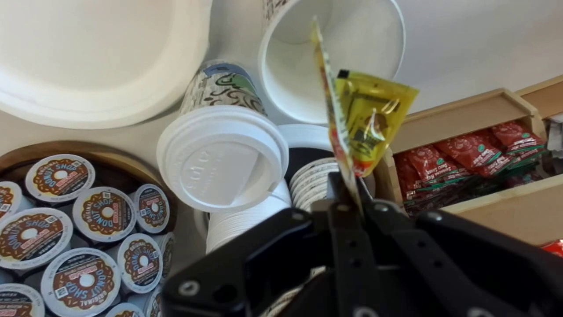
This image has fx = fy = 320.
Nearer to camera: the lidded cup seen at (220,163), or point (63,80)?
lidded cup seen at (220,163)
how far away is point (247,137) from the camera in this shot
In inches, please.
7.9
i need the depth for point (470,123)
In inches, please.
13.7
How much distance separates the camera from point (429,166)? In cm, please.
34.0
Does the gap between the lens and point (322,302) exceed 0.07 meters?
Yes.
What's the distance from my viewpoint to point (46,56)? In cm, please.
26.5
